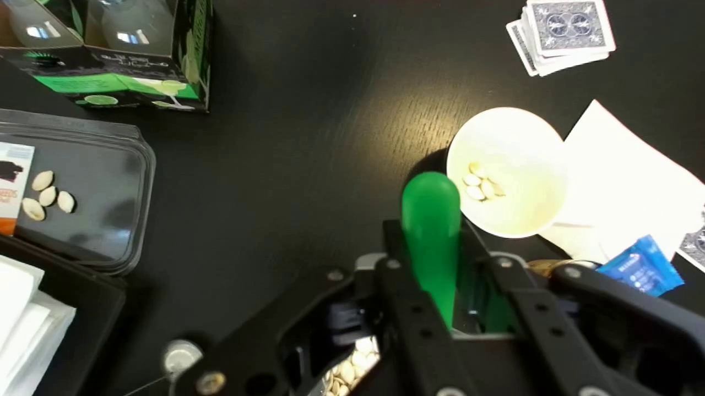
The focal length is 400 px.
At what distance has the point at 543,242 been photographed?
0.410m

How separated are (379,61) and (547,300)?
1.160 ft

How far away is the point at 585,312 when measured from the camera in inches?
4.60

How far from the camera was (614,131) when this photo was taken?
434 millimetres

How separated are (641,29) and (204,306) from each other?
548 mm

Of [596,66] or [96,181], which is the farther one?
[596,66]

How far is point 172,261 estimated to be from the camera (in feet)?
1.192

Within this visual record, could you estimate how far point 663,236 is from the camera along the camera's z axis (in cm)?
42.7

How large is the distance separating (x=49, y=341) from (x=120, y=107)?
8.02 inches

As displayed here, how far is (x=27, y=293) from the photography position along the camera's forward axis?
0.862 ft

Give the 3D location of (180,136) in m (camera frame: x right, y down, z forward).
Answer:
(-0.163, -0.060, 0.378)

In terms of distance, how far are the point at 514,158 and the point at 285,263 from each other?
0.240 meters

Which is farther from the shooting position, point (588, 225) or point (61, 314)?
point (588, 225)

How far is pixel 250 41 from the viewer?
39.7 cm

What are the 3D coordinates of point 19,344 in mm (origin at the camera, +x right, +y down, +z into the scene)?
(-217, 92, 261)

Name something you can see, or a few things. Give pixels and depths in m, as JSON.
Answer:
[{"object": "seeds", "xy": [352, 370], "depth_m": 0.336}, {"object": "green spoon", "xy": [431, 211], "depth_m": 0.148}]

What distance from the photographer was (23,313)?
264mm

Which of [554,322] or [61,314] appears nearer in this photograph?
[554,322]
